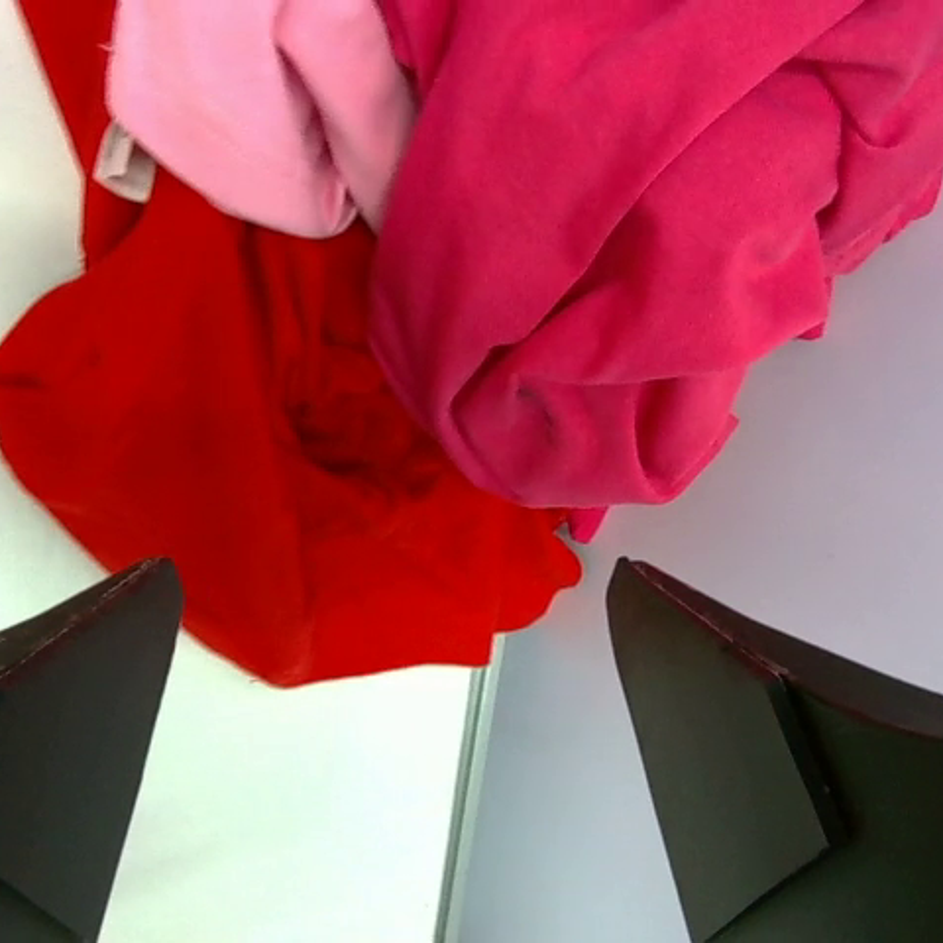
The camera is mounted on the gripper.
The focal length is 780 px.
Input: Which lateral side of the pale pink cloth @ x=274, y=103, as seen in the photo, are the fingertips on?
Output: Right.
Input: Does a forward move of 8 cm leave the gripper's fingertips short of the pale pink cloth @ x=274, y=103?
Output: Yep.
